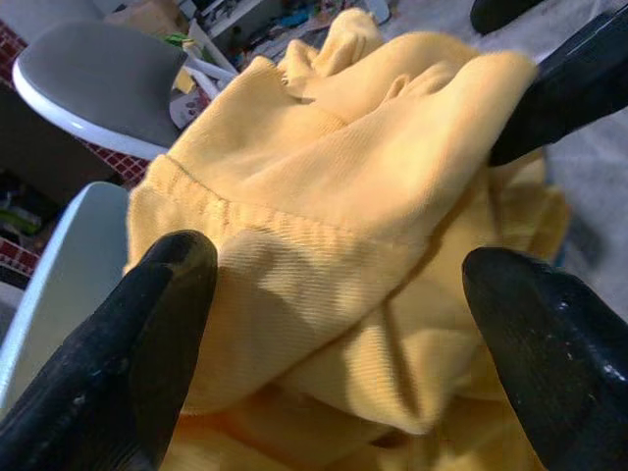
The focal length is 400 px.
The distance from the camera to the spot at pixel (x=343, y=368) comes out to 10.1 centimetres.
The camera sees the spot at pixel (x=560, y=287) at a depth of 7.0 centimetres.
The direct distance between the spot at pixel (x=343, y=368) and the spot at pixel (x=179, y=273) works out to 4.9 centimetres.
The depth of the spot at pixel (x=408, y=89) is 13.1 centimetres.
The spot at pixel (x=367, y=248) has a depth from the camera of 10.0 centimetres.
From the viewpoint of this photo, the spot at pixel (x=350, y=101) is 16.2 centimetres away.
From the lens, the spot at pixel (x=179, y=273) is about 7.8 centimetres away.
The spot at pixel (x=367, y=248) and the spot at pixel (x=408, y=89) are 6.3 centimetres apart.
